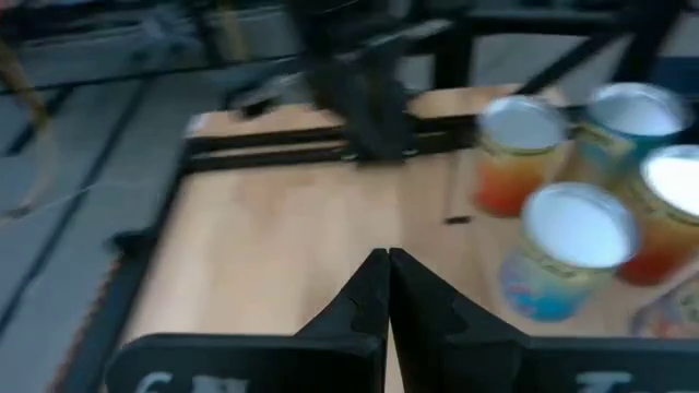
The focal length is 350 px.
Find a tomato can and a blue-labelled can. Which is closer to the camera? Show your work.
Tomato can: pixel (522, 124), depth ≈ 29.7 cm
Blue-labelled can: pixel (579, 240), depth ≈ 22.9 cm
Compare the depths: 22.9 < 29.7
Closer to the camera: blue-labelled can
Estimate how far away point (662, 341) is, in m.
0.035
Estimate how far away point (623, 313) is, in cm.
28.5
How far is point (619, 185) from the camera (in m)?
0.300
